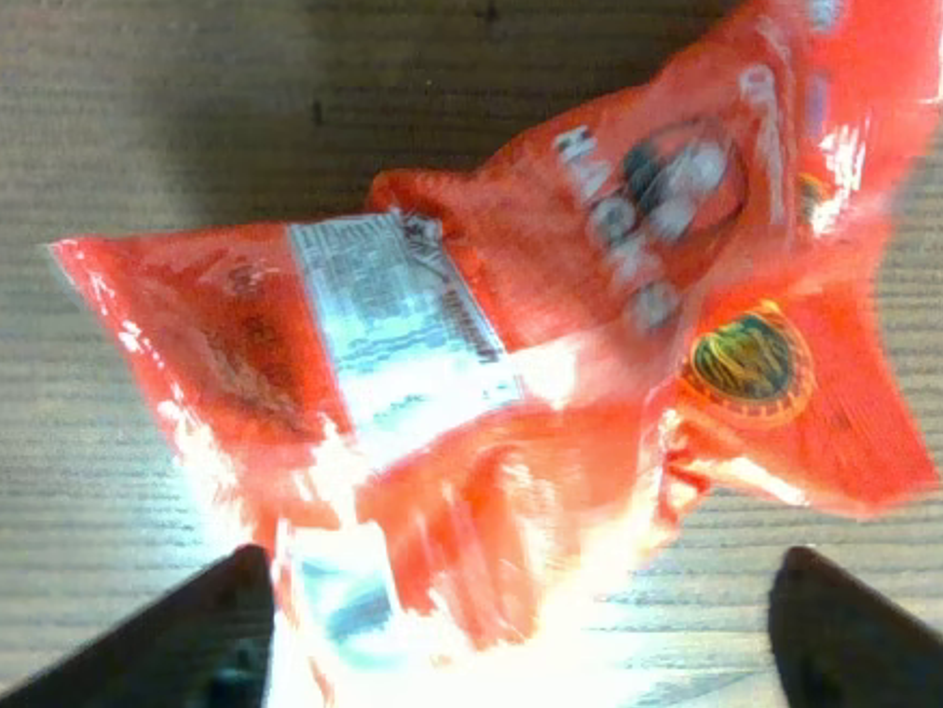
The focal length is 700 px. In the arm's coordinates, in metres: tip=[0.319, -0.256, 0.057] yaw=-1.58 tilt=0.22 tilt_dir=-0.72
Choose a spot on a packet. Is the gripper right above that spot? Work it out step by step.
Packet: at (465, 372)
Spot straight below the gripper: (493, 504)
Error right in the picture: about -0.004 m
Error up in the picture: about 0.023 m
Picture right, in the arm's axes = (cos(yaw), sin(yaw)) = (cos(-1.58), sin(-1.58)) = (-0.009, -1.000)
Picture up, in the arm's axes = (-sin(yaw), cos(yaw)) = (1.000, -0.009)
Move = error right * picture right + error up * picture up = -0.004 * (-0.009, -1.000) + 0.023 * (1.000, -0.009) = (0.023, 0.004) m
New position = tip + move = (0.319, -0.256) + (0.023, 0.004) = (0.342, -0.252) m
Length of the move = sqrt(0.023^2 + 0.004^2) = 0.023 m
Lined up (within 0.02 m)? 0.023 >= 0.02, so no
